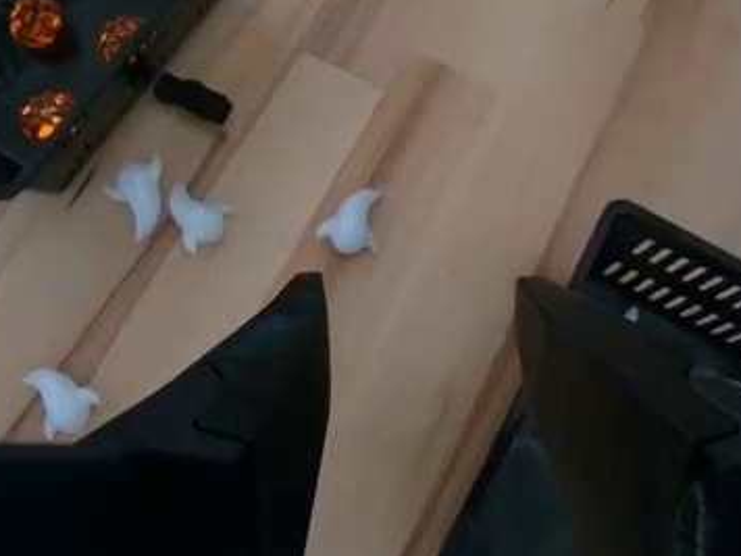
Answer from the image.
[request] In a horizontally flipped copy of this photo, is the orange rounded decoration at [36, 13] to the left or right of the white ghost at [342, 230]?
[reply] right
[request] If a wiper moved rightward across the whole photo, which would it pass later, the orange rounded decoration or the white ghost?
[reply] the white ghost
[request] When a scanner sweeps this picture from top to bottom, does it reach the orange rounded decoration later than the white ghost?
[reply] no
